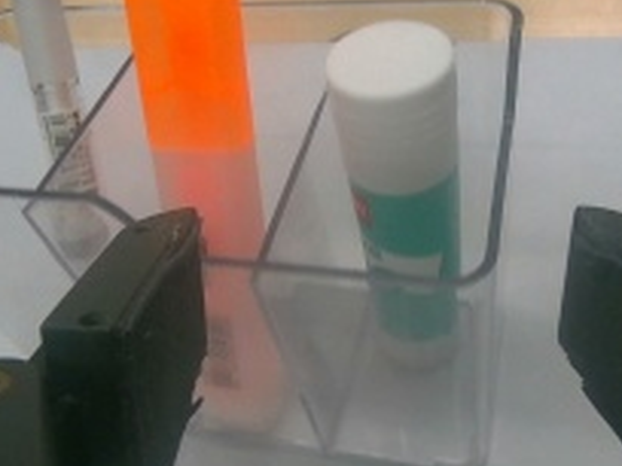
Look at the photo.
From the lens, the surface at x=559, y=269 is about 20.9 centimeters away.
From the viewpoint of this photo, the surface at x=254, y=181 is 15.5 centimeters away.
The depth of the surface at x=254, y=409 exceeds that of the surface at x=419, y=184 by 3.1 centimeters.
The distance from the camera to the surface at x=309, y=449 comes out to 18.5 centimeters.
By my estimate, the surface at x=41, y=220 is 12.4 centimeters from the camera.
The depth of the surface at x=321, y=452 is 18.3 centimeters.
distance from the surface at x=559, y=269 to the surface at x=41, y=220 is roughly 15.5 centimeters
